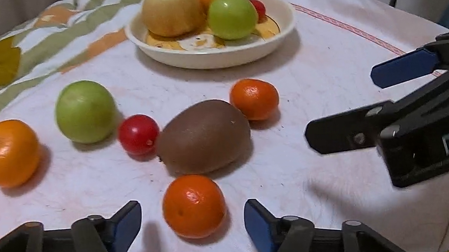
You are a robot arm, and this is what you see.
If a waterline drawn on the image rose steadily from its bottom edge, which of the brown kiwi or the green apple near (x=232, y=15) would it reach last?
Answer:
The green apple.
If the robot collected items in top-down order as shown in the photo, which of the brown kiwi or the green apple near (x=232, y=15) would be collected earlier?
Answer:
The green apple.
